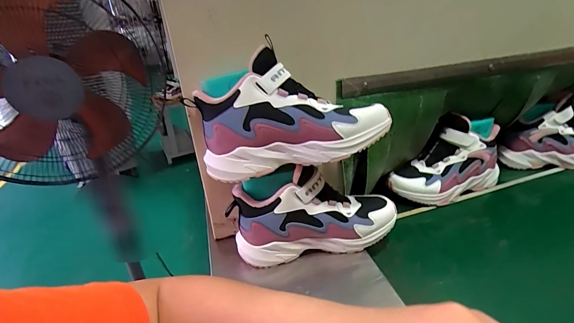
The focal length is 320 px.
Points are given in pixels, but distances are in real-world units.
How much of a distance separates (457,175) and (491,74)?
0.19 m

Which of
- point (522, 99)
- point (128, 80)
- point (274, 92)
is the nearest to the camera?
point (274, 92)

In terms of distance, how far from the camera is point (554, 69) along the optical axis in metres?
0.59

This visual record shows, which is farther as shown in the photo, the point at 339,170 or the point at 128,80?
the point at 128,80

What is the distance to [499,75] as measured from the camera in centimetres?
56.4

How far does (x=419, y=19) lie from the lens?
0.50 meters

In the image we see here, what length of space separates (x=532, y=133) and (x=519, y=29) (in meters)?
0.23

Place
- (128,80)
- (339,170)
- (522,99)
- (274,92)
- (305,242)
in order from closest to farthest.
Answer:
(274,92)
(305,242)
(339,170)
(522,99)
(128,80)

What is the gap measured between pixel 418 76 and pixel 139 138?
641 mm

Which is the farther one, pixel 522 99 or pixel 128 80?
pixel 128 80

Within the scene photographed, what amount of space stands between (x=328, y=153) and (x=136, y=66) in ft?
1.88

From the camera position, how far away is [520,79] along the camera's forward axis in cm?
58.3

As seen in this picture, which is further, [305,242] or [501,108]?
[501,108]

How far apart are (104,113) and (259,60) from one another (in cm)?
49.7

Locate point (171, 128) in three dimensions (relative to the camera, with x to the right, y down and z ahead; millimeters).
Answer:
(-886, -256, 2487)

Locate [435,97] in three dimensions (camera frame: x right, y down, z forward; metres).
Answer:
(0.253, -0.109, 0.551)

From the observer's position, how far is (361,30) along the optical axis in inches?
17.30

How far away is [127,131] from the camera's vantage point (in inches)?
30.31

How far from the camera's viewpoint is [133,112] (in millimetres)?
816

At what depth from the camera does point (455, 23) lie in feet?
1.81

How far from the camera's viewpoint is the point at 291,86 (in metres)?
0.41

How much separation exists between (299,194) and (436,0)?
0.35 metres

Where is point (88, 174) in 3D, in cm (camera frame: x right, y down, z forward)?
(-49.1, 3.3, 80.1)
